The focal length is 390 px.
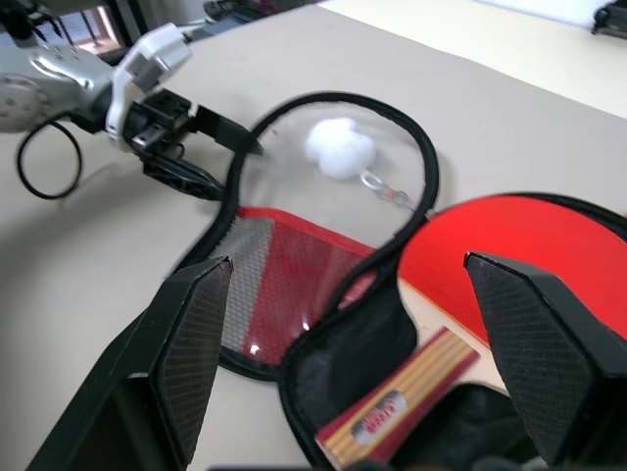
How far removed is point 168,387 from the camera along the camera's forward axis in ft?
0.20

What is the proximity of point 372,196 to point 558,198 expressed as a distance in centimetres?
15.1

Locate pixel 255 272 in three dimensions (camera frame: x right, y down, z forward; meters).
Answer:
(-0.039, 0.028, 0.286)

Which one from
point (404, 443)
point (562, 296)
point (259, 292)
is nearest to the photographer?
point (562, 296)

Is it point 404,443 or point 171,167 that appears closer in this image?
point 404,443

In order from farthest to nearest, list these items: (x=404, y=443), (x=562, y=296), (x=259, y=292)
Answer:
(x=259, y=292) > (x=404, y=443) > (x=562, y=296)

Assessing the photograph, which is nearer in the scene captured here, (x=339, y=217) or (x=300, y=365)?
(x=300, y=365)

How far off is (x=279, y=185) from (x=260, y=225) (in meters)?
0.07

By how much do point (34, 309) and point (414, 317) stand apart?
11.13 inches

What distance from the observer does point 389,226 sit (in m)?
0.32

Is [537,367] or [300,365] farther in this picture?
[300,365]

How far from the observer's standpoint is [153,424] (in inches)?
2.46

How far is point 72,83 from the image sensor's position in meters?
0.32

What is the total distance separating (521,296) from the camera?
7.9cm

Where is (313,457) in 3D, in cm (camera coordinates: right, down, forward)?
(0.3, 11.4, 19.6)

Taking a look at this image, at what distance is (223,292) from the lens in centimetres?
9.7

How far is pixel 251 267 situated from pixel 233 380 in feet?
0.27

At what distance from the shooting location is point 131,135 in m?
0.33

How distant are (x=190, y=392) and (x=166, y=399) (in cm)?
1.0

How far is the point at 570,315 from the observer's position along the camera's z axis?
68mm

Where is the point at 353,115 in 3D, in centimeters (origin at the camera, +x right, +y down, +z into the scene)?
(5.1, -13.6, 43.8)

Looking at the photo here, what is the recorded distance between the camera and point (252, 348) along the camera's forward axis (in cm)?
25.2

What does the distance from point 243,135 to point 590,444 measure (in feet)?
1.12
